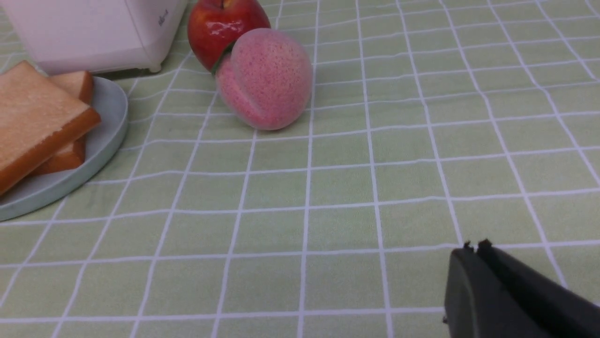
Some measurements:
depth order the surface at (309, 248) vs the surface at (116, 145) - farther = the surface at (116, 145)
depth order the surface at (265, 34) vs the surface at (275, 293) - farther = the surface at (265, 34)
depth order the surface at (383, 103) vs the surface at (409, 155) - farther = the surface at (383, 103)
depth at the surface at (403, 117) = 35.7 centimetres
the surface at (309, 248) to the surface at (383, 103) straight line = 16.3 centimetres
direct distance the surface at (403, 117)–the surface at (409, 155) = 4.6 centimetres
